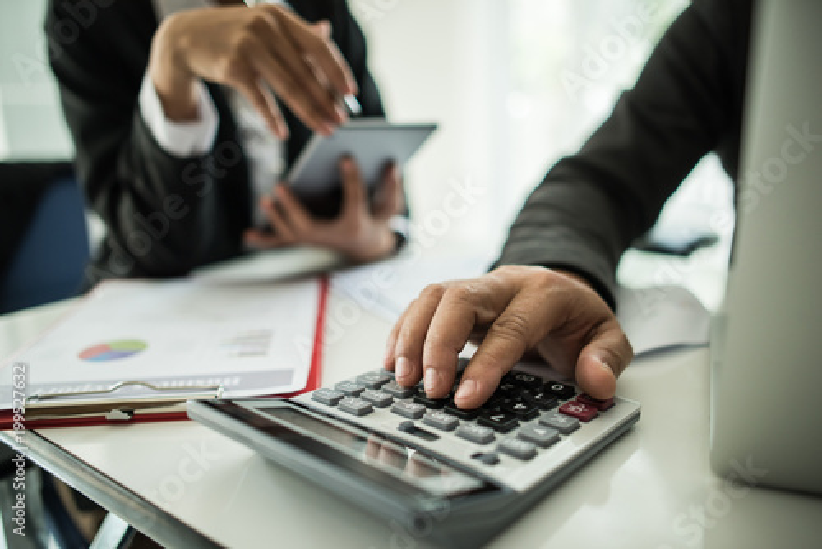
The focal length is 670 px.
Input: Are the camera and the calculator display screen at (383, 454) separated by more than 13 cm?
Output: yes
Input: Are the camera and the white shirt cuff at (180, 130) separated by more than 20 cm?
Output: yes
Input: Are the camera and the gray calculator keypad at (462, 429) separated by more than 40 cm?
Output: no
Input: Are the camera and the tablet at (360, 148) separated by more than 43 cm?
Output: yes
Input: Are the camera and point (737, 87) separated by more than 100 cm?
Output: no
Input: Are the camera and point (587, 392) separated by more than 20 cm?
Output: yes
